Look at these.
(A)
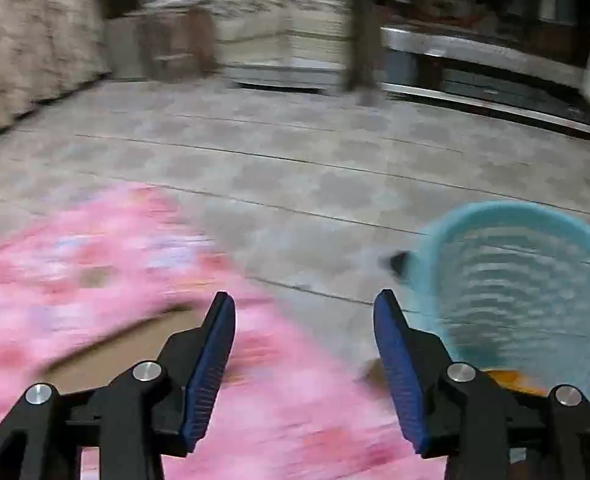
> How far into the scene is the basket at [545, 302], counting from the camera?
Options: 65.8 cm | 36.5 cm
36.5 cm
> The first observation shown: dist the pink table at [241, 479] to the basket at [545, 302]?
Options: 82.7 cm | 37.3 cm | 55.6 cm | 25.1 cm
37.3 cm
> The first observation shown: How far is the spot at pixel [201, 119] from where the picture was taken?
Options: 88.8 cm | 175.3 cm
175.3 cm
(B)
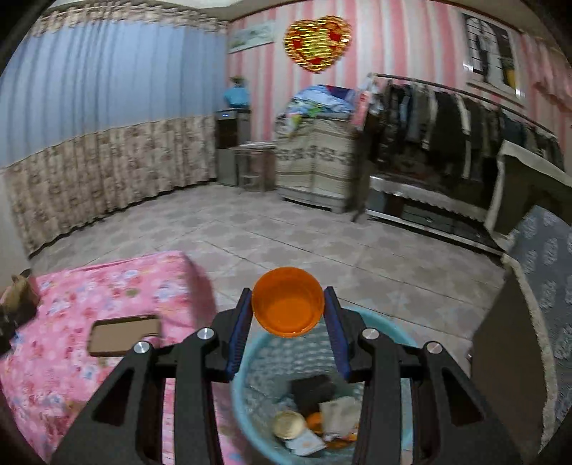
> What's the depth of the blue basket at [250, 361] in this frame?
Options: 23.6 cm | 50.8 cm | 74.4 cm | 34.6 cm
23.6 cm
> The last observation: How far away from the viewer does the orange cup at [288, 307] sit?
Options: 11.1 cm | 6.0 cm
11.1 cm
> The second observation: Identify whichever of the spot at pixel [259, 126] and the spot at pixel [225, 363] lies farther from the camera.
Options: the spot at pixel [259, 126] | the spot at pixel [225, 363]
the spot at pixel [259, 126]
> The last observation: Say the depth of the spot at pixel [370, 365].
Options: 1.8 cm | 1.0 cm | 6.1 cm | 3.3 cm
6.1 cm
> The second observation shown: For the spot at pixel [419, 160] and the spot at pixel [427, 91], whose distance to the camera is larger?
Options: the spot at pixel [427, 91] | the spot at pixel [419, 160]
the spot at pixel [419, 160]
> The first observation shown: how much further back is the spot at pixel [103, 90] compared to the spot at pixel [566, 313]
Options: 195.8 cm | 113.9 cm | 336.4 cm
195.8 cm
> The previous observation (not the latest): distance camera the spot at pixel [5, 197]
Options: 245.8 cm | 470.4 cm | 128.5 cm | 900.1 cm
128.5 cm
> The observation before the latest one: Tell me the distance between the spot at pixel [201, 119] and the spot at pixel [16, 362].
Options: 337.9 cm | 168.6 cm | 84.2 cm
168.6 cm
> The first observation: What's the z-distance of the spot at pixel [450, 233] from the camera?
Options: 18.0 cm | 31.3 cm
31.3 cm
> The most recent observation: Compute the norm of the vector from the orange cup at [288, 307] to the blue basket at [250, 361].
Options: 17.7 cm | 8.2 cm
17.7 cm
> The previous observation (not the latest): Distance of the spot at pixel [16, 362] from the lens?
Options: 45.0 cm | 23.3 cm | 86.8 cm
23.3 cm
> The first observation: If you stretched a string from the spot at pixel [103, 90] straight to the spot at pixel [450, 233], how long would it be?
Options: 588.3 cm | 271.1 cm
271.1 cm
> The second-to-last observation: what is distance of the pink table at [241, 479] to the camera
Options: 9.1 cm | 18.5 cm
18.5 cm
